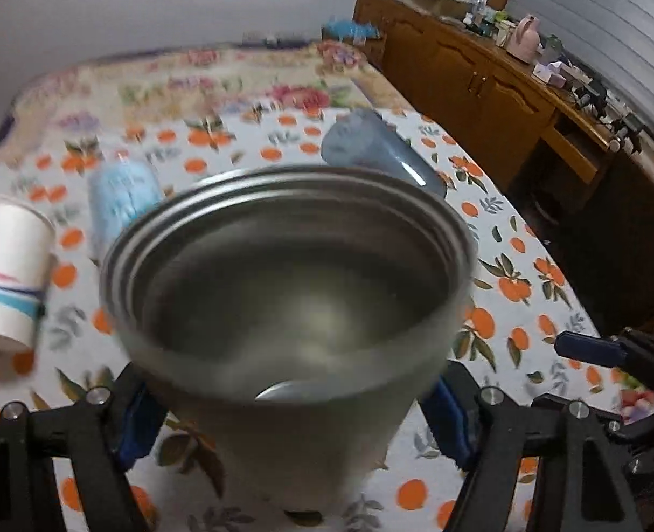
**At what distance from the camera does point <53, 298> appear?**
17.0 cm.

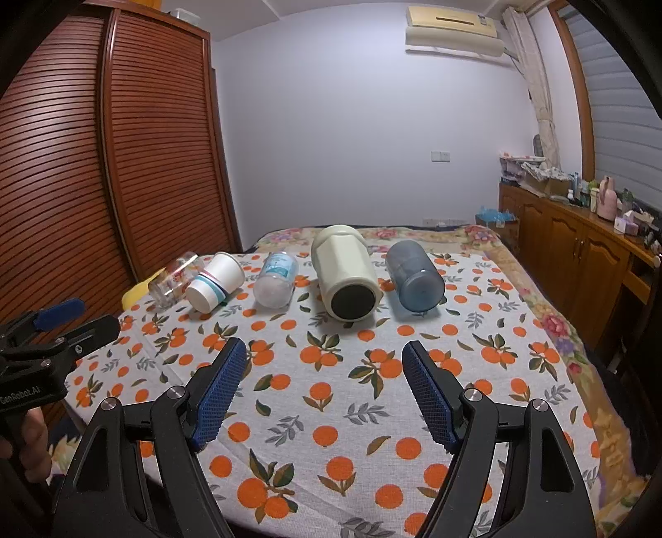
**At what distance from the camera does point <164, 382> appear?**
23.4 cm.

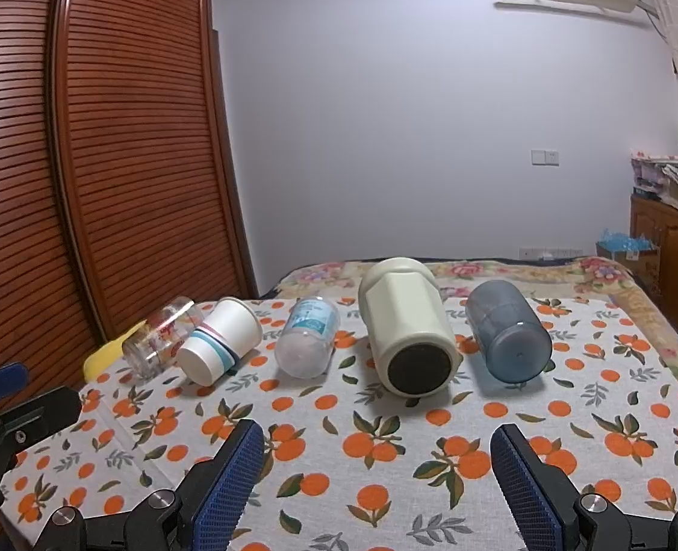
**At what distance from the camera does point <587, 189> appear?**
185.0 cm.

